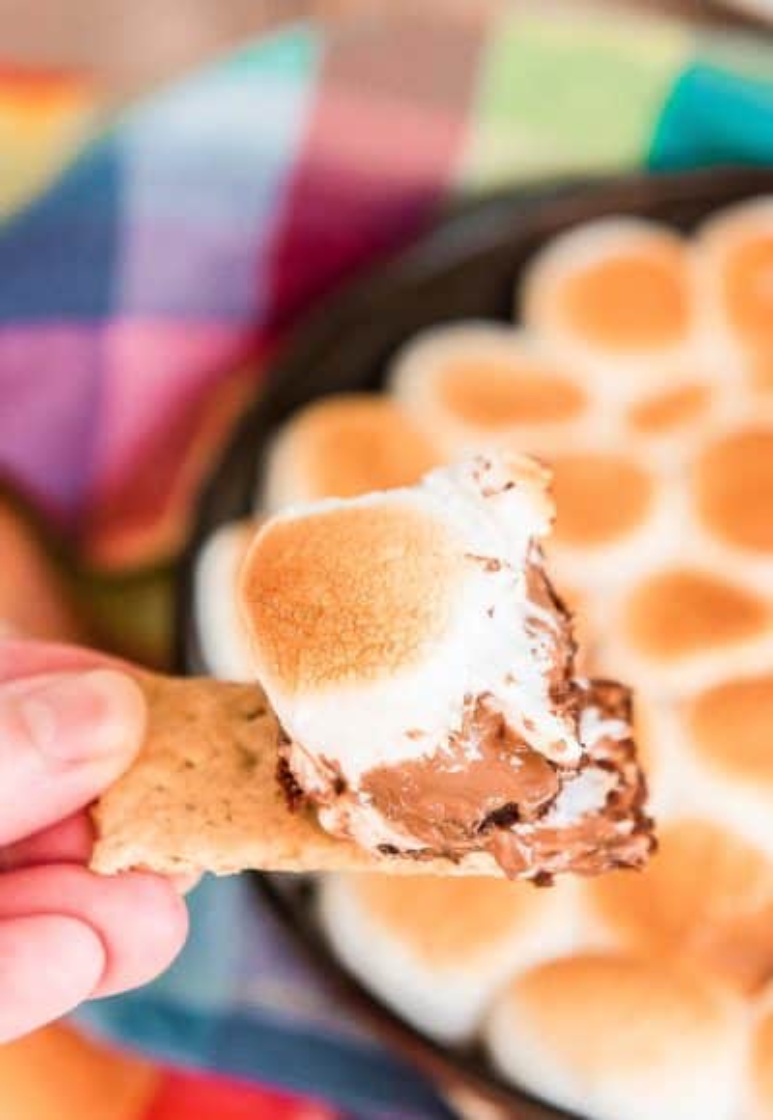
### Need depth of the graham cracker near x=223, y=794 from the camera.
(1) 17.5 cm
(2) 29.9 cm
2

